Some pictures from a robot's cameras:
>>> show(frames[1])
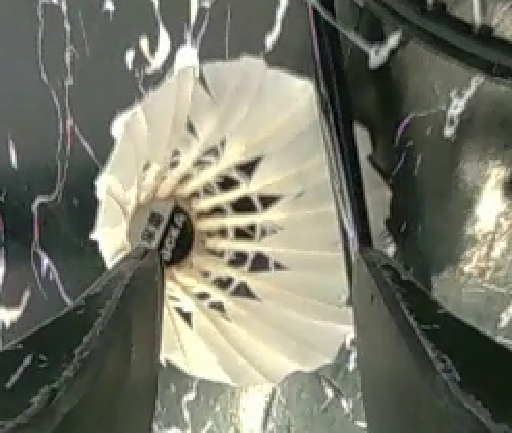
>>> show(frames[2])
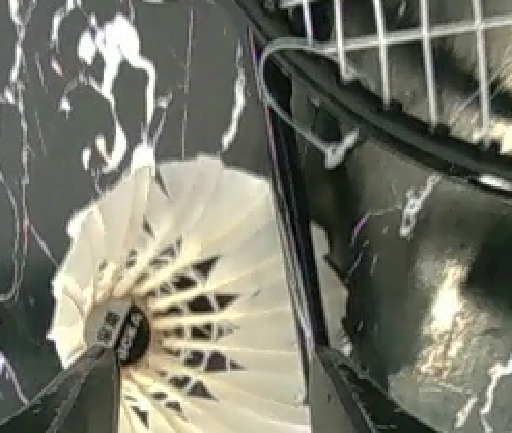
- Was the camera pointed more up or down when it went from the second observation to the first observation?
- Down
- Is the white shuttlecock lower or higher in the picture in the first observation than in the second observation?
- Higher
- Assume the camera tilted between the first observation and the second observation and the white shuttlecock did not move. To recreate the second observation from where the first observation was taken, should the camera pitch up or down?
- Up
